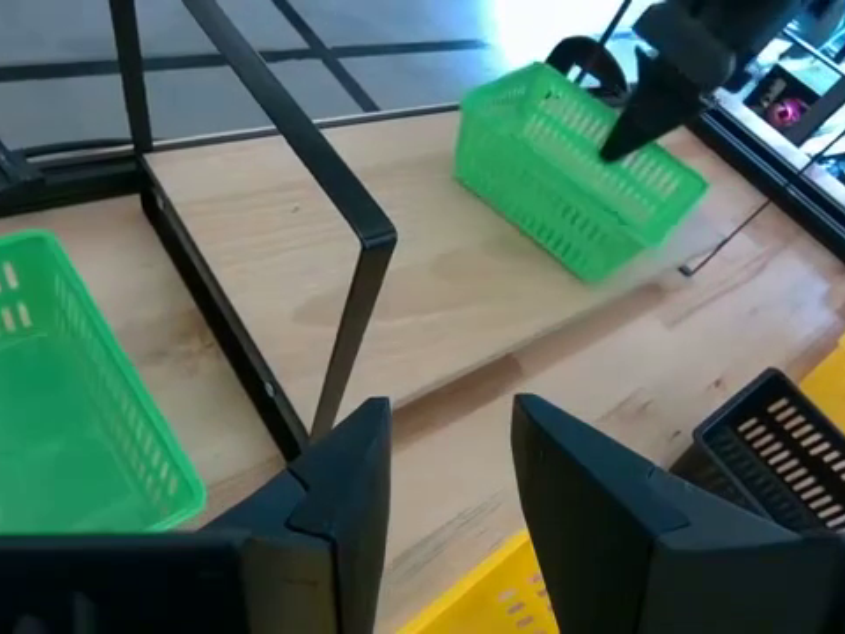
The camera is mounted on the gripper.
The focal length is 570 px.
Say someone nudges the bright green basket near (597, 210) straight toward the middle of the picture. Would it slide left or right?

Left.

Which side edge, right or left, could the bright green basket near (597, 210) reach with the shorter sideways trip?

Right.

